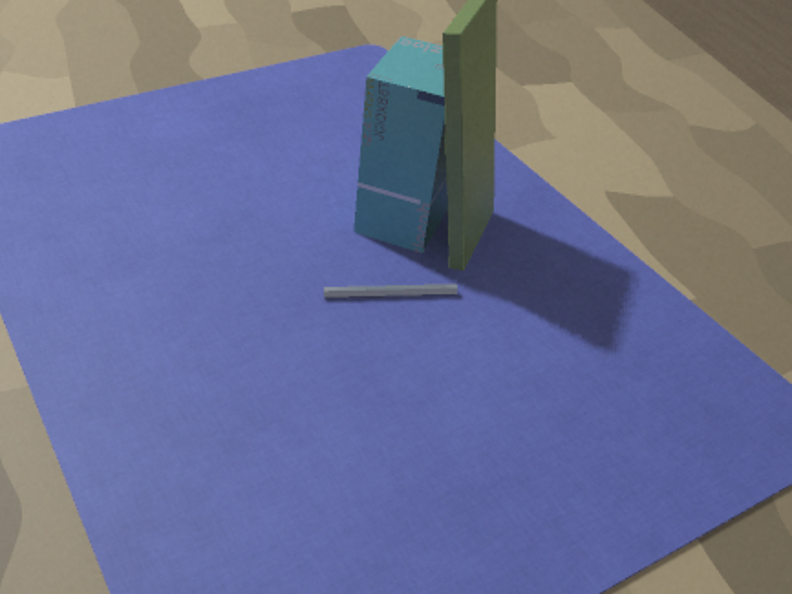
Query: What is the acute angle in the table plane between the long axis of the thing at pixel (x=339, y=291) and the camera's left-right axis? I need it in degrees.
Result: 8°
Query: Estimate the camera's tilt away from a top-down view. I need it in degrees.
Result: 48°
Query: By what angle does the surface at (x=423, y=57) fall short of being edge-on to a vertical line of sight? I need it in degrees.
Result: 90°
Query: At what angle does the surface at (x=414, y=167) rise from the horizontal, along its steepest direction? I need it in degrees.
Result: 90°
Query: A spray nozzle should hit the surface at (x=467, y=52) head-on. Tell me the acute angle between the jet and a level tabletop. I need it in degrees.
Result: 10°
